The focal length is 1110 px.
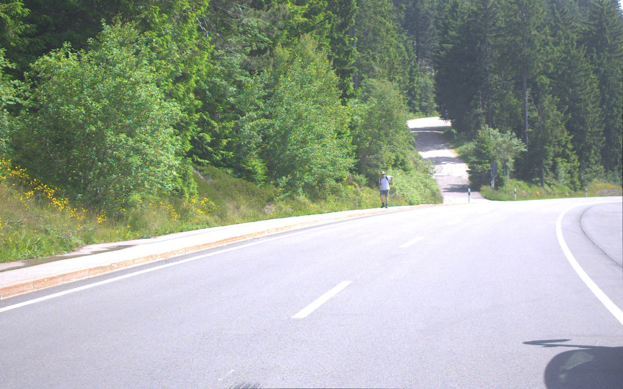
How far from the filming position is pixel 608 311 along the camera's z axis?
42.0 ft

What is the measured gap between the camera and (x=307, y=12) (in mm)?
54924

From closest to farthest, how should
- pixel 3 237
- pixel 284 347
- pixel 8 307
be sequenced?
pixel 284 347, pixel 8 307, pixel 3 237

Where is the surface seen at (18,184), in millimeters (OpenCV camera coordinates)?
(-6267, -132, 23990)

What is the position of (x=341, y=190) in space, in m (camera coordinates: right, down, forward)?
(1.56, 0.00, 53.44)

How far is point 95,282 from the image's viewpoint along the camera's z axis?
15.7 m

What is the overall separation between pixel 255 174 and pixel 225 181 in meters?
3.29

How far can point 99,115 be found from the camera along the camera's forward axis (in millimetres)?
26382

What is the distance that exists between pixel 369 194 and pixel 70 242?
118 feet

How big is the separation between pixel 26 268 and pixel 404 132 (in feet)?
165

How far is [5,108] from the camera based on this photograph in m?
30.3

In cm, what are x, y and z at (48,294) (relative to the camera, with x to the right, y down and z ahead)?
(-330, 130, 1407)

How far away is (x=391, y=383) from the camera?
817cm

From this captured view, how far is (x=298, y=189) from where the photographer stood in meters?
47.3

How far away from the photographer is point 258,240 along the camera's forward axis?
2580 cm

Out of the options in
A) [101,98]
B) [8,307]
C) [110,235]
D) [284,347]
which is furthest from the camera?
[101,98]

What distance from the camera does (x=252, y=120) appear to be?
44.2 meters

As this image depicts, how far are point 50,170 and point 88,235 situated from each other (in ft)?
15.9

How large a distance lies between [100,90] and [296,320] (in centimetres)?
1609

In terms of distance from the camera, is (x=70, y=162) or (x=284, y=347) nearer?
(x=284, y=347)

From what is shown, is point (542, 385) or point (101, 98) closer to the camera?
point (542, 385)

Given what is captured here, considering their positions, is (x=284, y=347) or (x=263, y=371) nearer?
(x=263, y=371)

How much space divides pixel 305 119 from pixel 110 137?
68.7 feet
